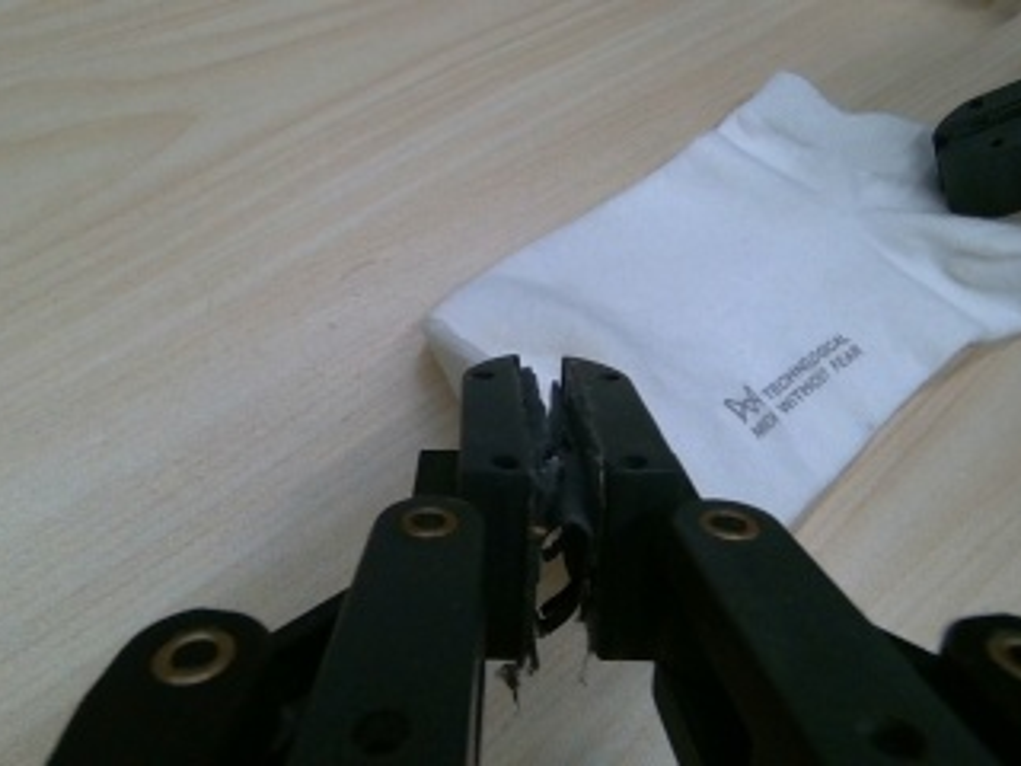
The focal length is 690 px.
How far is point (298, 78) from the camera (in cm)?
18.2
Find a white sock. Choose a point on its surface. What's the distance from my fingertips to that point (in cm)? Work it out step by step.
Where the fingertips would meet: pixel (544, 422), depth ~ 11.2 cm
White sock: pixel (780, 282), depth ~ 16.8 cm
Ahead = object depth - fingertip depth = 16.8 - 11.2 = 5.6 cm
Right of the fingertips ~ 6.3 cm
Down from the fingertips ~ -3.1 cm
Distance = sqrt(ahead**2 + right**2 + down**2) = sqrt(5.6**2 + 6.3**2 + (-3.1)**2) = 9.0 cm
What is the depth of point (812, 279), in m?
0.17
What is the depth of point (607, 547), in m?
0.07
